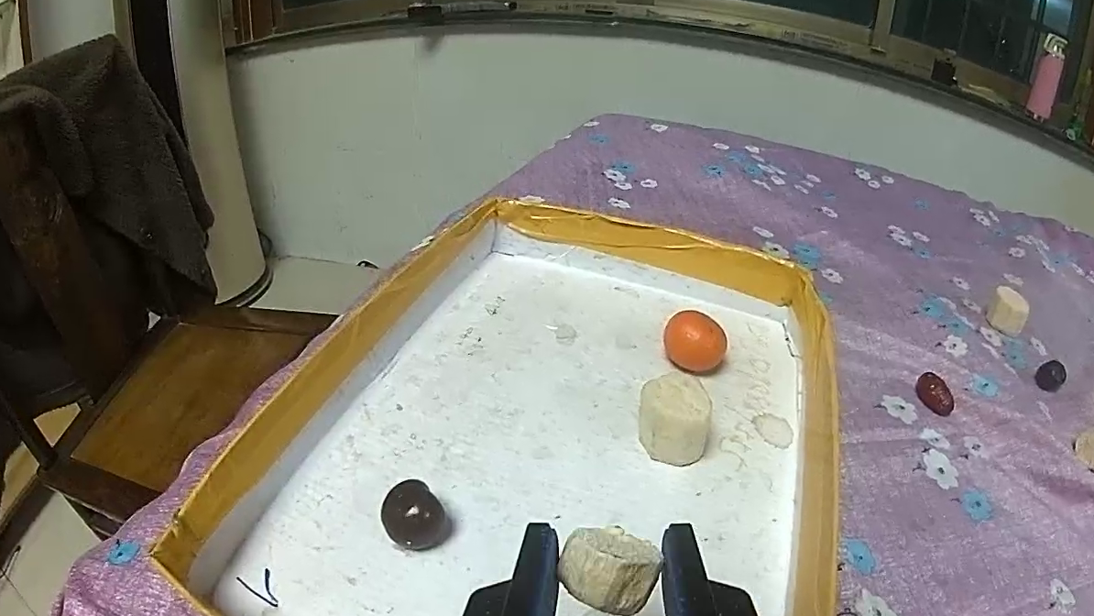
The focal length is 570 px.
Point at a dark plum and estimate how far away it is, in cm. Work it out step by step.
Pixel: (414, 514)
Edge pixels: (389, 491), (439, 546)
Apparent size = √((439 - 389)² + (546 - 491)²) = 74 px
Real size ≈ 2.8 cm
Depth = focal length · real size / apparent size = 570 · 2.8 / 74 = 21.6 cm
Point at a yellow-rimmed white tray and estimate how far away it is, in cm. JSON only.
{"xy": [822, 434], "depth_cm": 23.9}
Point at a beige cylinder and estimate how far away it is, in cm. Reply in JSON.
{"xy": [675, 418], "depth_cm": 23.5}
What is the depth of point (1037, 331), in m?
0.382
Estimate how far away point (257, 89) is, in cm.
136.1
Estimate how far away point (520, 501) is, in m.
0.229
